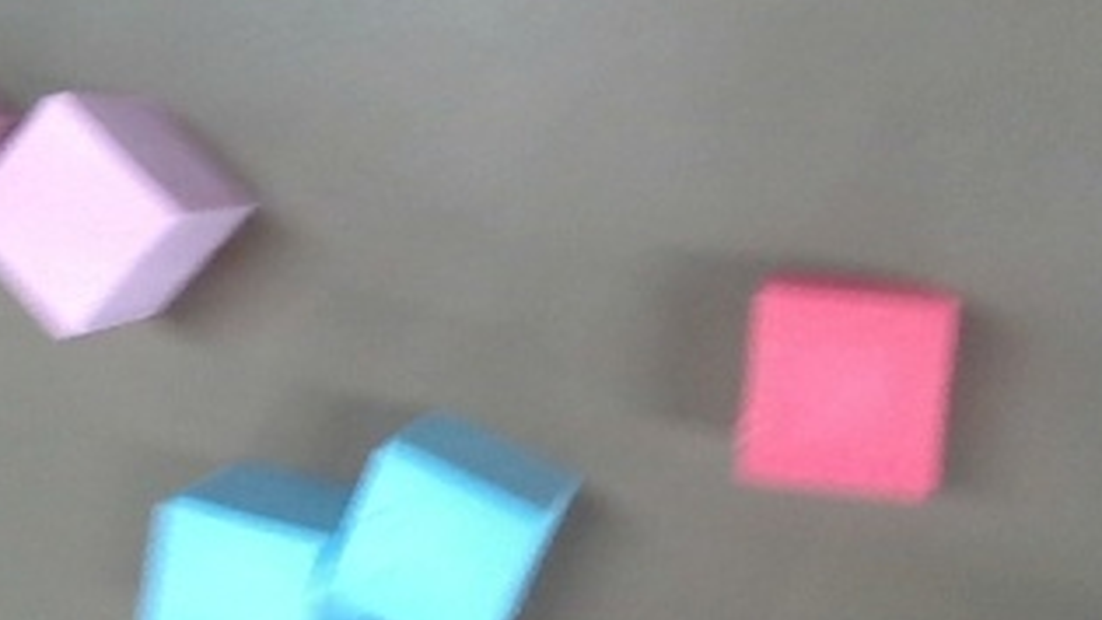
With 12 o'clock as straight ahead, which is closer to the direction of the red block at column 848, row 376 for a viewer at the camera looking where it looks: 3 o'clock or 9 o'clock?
3 o'clock
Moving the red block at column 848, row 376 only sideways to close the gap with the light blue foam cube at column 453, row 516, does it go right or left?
left
